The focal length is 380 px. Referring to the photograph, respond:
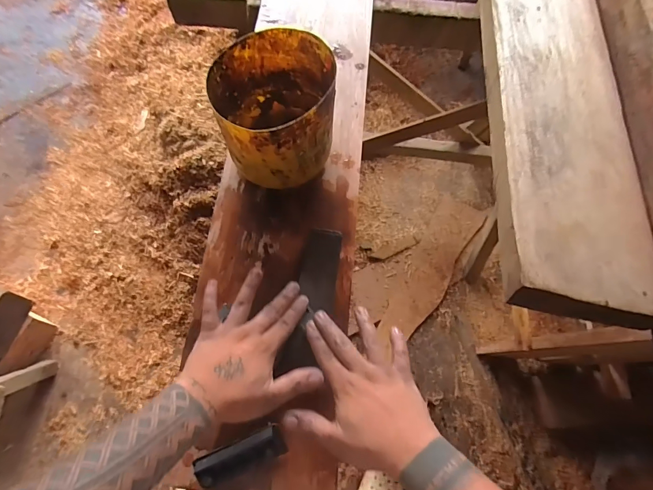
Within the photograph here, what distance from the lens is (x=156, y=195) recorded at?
140.9cm

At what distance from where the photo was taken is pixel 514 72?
0.751 meters

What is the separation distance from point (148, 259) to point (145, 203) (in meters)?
0.239

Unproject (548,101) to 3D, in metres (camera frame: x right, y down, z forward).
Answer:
(0.410, -0.268, 0.741)

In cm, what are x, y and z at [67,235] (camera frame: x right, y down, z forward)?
(-104.9, -3.9, 144.1)

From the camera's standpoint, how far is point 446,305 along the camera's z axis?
5.029 feet

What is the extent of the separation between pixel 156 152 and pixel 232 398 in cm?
133.5

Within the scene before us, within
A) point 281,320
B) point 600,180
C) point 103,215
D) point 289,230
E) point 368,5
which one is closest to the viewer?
point 281,320

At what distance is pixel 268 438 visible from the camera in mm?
441

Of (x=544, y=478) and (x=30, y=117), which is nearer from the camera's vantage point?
(x=544, y=478)

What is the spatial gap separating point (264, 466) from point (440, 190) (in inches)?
59.66

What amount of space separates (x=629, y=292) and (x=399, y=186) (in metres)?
1.187

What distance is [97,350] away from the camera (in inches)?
52.19

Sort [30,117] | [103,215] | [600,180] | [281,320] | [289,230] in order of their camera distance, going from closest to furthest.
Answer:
[281,320] → [289,230] → [600,180] → [103,215] → [30,117]

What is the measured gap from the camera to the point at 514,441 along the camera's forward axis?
136.6 cm

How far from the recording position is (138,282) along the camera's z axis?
1.395m

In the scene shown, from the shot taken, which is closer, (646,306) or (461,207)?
(646,306)

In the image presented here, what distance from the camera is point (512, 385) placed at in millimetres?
1437

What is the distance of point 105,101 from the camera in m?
1.755

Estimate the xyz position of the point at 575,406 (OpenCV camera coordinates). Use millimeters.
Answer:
(942, 616, 1520)

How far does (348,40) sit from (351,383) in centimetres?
63.2

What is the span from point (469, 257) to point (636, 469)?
3.010ft

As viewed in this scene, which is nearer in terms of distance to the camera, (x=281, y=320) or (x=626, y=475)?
(x=281, y=320)
